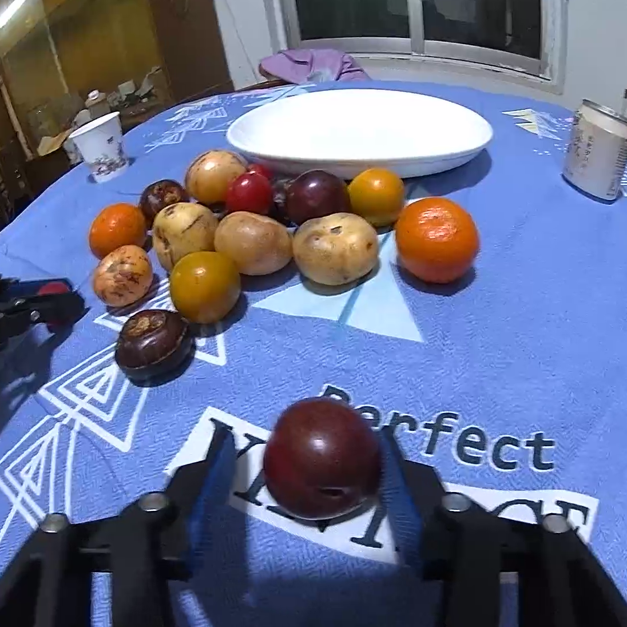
If you cut the photo vertically between the paper cup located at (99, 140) and the larger dark maroon round fruit located at (321, 460), would the larger dark maroon round fruit located at (321, 460) be on the left-hand piece? no
If depth keying removed only the more distant of the larger dark maroon round fruit located at (321, 460) and the paper cup, would the paper cup disappear from the picture? yes
Does `assert z(the paper cup) <= z(the larger dark maroon round fruit located at (321, 460))` pass, with z the distance along the camera's optical axis? no
In standard pixel coordinates, does the larger dark maroon round fruit located at (321, 460) have a larger x-coordinate than the paper cup? yes
